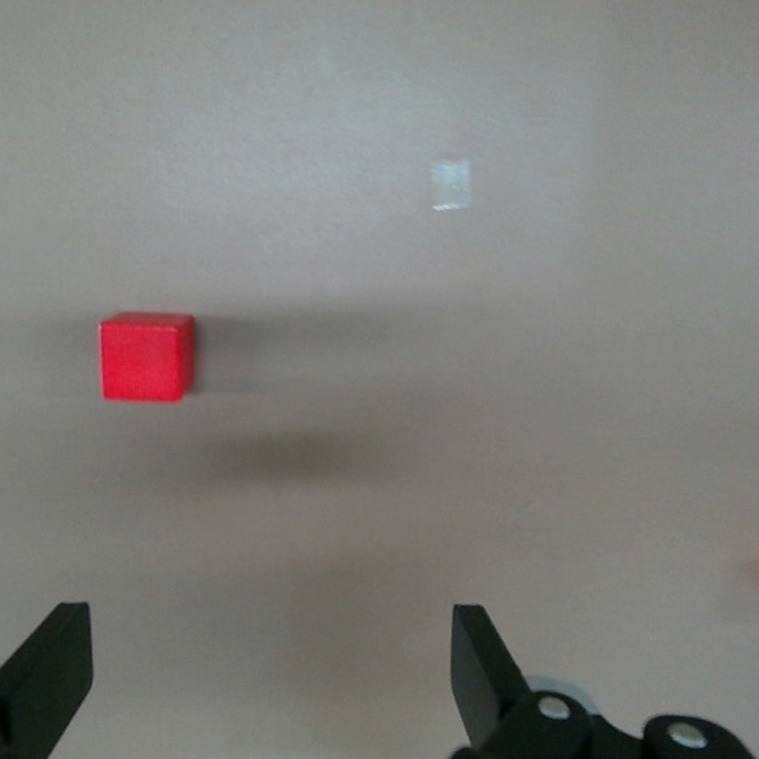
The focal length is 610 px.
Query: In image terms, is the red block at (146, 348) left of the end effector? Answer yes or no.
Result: Yes.
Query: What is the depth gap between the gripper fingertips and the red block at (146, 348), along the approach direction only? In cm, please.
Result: 22cm.
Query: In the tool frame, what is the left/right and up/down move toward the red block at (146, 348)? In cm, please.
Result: 9cm left; 7cm up.
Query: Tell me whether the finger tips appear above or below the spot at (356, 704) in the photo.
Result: Above.
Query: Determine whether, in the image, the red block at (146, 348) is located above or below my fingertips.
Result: Above.
